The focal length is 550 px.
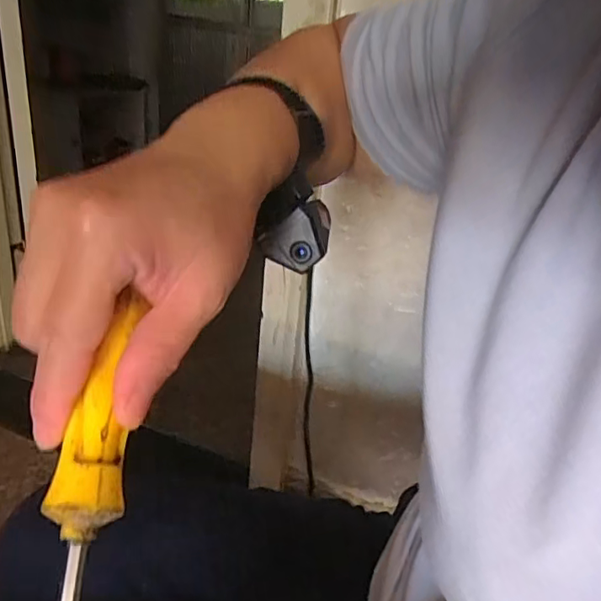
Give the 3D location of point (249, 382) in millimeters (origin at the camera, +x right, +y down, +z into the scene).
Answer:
(-90, 145, 978)

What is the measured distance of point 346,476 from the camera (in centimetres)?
77.6

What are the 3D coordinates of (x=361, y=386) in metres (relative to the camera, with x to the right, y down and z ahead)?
(0.081, 0.114, 0.734)

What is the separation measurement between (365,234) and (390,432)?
26.4 cm

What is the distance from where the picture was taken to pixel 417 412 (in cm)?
71.2

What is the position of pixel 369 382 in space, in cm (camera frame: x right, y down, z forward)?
(9.1, 10.8, 73.0)

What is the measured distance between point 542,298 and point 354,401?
0.550m

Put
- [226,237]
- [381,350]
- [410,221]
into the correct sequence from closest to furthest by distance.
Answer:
[226,237], [410,221], [381,350]

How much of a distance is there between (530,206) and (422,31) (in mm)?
123

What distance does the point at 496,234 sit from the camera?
23.4 cm

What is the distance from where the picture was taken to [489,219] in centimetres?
23.6

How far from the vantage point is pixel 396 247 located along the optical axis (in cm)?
66.4

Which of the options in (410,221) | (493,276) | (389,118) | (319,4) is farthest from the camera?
(410,221)

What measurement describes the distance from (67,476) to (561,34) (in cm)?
24.2

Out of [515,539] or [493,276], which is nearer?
[515,539]

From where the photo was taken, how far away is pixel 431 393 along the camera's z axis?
23.4cm

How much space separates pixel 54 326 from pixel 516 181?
0.187m

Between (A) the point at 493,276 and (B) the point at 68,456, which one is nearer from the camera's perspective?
(B) the point at 68,456

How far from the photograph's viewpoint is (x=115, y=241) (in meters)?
0.182

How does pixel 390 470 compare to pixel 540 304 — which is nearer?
pixel 540 304

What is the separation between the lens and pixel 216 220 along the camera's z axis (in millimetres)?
204

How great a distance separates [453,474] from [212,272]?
0.398ft

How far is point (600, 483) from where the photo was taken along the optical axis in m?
0.188
